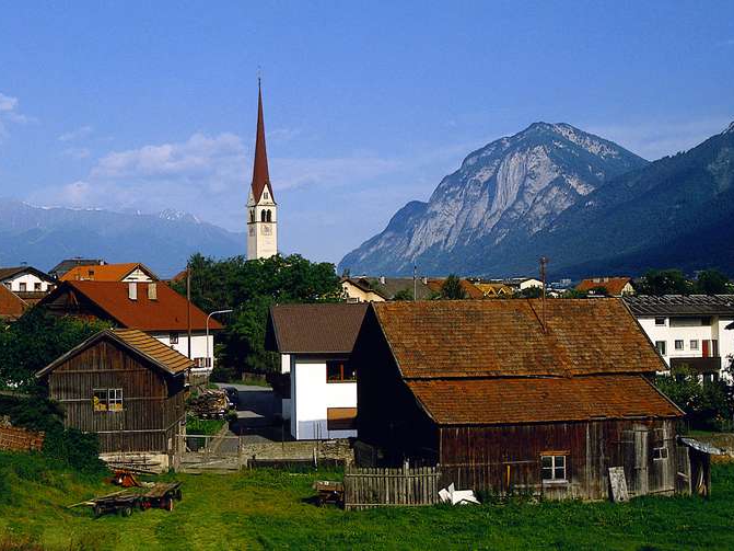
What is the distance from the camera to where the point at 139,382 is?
38198 millimetres

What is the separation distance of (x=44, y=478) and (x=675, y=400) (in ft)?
94.7

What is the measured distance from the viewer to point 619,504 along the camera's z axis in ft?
101

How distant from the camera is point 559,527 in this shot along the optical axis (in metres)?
26.9

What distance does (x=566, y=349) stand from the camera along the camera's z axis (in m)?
35.2

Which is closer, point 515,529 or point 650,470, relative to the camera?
point 515,529

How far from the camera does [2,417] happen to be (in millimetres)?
37387

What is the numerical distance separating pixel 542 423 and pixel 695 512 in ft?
17.0

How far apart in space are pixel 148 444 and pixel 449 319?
12.5 metres

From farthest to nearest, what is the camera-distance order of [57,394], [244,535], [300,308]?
1. [300,308]
2. [57,394]
3. [244,535]

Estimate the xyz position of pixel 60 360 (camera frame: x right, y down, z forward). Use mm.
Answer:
(-11410, 3179, 37119)

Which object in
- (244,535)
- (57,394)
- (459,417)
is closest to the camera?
(244,535)

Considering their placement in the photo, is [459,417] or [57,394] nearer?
[459,417]

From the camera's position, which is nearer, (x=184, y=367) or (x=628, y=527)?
(x=628, y=527)

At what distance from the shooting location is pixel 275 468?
37854 mm

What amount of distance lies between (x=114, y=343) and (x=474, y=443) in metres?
14.8

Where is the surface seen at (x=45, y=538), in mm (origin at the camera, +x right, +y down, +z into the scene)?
(-7445, 6078, 23065)

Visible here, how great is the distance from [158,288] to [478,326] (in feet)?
129

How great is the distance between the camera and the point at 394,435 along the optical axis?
35.9m

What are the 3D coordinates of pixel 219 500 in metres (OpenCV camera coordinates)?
(-4.63, 7.03, 31.27)

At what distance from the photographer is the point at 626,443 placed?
32176 millimetres

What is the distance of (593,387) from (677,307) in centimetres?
3693

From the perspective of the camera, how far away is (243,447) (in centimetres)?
4153
